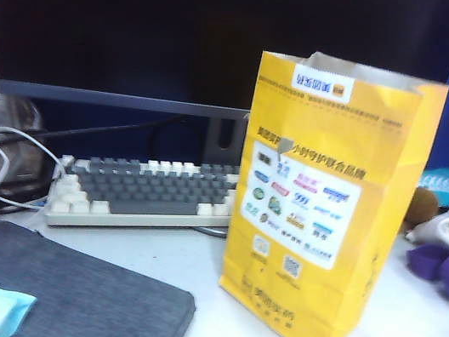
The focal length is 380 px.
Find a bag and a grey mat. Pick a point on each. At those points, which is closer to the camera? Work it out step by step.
Bag: pixel (327, 211), depth ~ 33.4 cm
Grey mat: pixel (73, 312), depth ~ 37.2 cm
Compare the depths: 33.4 < 37.2
Answer: bag
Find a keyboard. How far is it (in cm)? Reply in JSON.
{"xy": [150, 186], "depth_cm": 57.9}
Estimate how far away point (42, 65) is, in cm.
43.8
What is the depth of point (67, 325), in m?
0.359
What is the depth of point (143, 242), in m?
0.530
